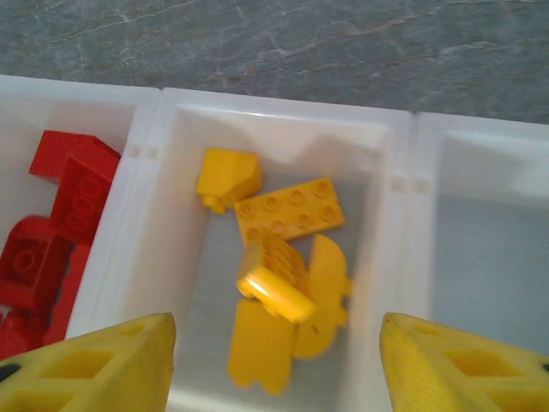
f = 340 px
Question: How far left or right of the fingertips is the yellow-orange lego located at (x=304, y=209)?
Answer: 16 millimetres to the right

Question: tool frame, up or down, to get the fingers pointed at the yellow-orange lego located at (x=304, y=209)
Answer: down

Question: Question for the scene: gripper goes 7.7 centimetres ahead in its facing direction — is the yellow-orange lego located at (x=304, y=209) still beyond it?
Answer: yep

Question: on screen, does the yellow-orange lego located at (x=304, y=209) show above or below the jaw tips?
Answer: above

